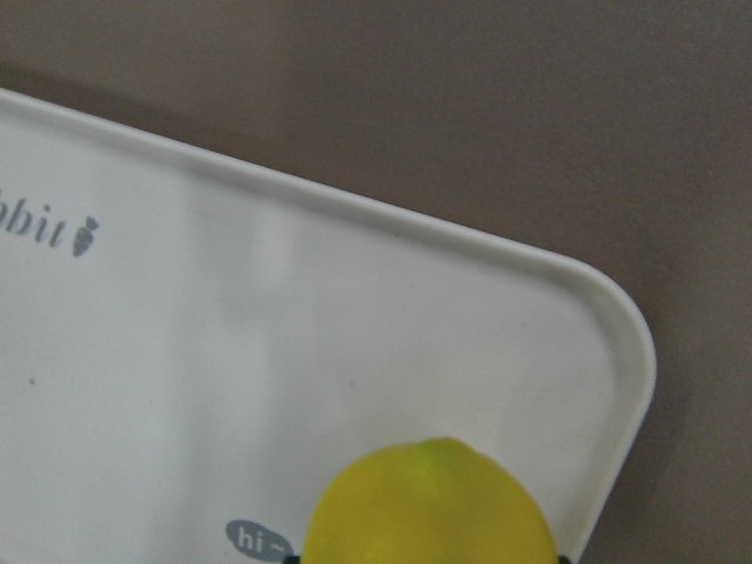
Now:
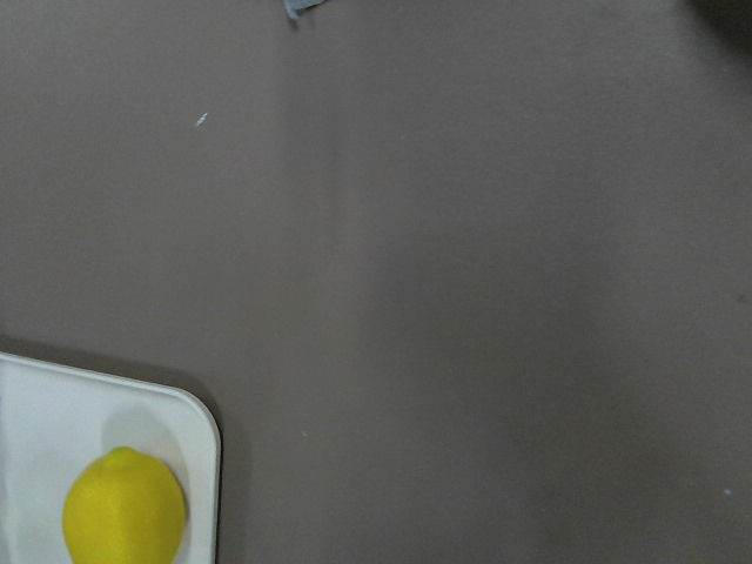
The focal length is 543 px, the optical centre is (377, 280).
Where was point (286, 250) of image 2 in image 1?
out of view
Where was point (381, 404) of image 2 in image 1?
out of view
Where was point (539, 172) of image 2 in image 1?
out of view
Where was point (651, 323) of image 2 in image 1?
out of view
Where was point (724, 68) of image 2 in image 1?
out of view
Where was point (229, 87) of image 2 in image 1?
out of view
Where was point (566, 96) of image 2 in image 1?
out of view
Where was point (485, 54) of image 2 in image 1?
out of view
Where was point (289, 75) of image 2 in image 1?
out of view
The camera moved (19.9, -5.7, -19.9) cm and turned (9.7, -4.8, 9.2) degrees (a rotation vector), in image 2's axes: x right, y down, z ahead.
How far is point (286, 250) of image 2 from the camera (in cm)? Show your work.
Same point in image 1: out of view, so can't triangulate
Depth ≈ 32.2 cm
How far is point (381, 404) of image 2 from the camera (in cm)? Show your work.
Same point in image 1: out of view, so can't triangulate
Depth ≈ 31.4 cm
